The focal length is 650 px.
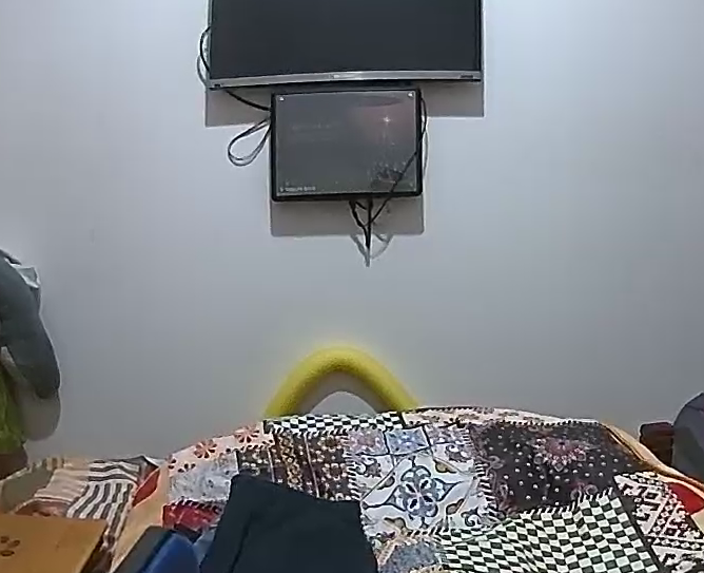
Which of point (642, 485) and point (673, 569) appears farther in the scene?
point (642, 485)

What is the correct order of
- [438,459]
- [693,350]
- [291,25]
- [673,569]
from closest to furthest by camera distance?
[673,569]
[438,459]
[291,25]
[693,350]

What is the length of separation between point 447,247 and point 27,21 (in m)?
1.484

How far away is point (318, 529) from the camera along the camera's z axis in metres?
0.778

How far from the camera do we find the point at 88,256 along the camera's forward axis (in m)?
1.796

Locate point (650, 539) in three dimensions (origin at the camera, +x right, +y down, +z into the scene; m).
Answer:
(0.371, 0.319, 0.709)

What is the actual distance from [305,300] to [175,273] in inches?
15.04

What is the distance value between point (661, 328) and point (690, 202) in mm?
406

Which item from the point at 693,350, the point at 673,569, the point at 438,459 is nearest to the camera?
the point at 673,569

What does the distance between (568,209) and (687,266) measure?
0.435 metres

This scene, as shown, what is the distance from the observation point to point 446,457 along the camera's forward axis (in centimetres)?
99.1

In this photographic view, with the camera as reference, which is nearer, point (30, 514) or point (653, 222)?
point (30, 514)

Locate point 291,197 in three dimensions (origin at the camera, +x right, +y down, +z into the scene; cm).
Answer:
(-16.5, -23.6, 171.9)

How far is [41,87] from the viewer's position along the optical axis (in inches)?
68.49

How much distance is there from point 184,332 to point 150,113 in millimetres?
633

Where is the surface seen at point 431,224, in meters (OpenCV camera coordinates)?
(0.218, -0.173, 1.783)

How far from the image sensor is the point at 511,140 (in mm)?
1752

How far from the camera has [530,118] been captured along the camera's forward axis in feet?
5.718

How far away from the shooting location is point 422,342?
182.6cm

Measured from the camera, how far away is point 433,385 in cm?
184.4

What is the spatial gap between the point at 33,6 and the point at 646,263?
205.6 centimetres

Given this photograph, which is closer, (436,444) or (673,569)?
(673,569)

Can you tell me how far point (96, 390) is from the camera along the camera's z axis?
72.47 inches
